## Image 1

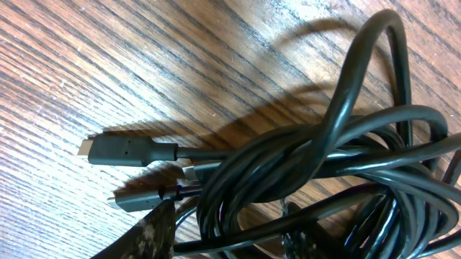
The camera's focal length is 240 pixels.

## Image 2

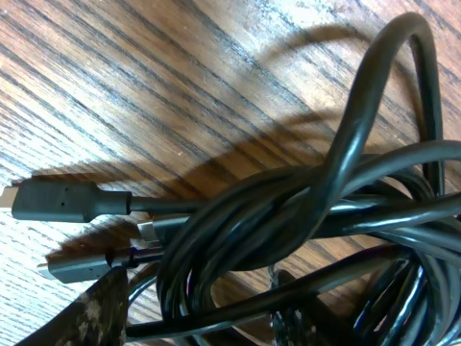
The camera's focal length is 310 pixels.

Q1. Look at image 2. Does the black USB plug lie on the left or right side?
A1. Left.

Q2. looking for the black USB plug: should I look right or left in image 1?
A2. Left.

